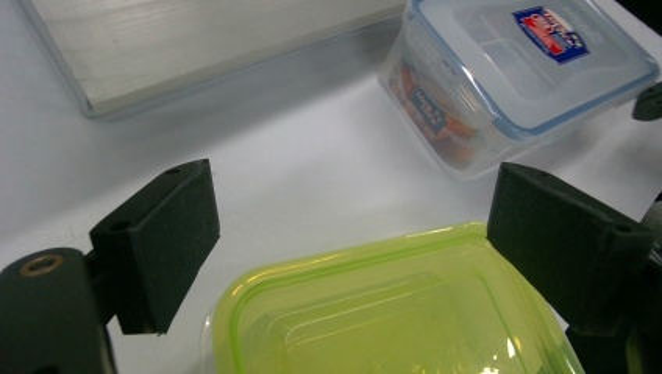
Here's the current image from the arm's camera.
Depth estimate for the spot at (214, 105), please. 22.3 cm
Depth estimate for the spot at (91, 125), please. 19.5 cm
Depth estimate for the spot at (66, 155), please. 18.4 cm
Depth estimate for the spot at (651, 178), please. 30.9 cm
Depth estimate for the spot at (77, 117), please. 19.5 cm
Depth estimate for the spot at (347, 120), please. 24.8 cm
